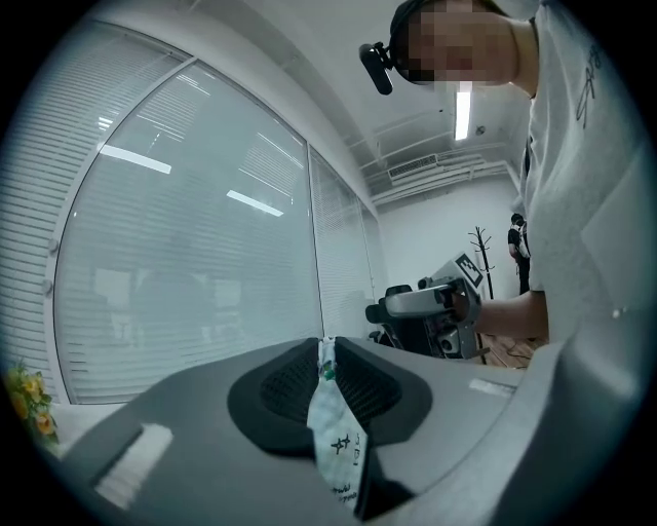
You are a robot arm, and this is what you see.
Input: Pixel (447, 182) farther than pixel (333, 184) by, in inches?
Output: 29.7 inches
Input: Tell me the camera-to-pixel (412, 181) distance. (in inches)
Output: 94.5 inches
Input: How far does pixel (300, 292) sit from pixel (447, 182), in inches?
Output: 122.8 inches
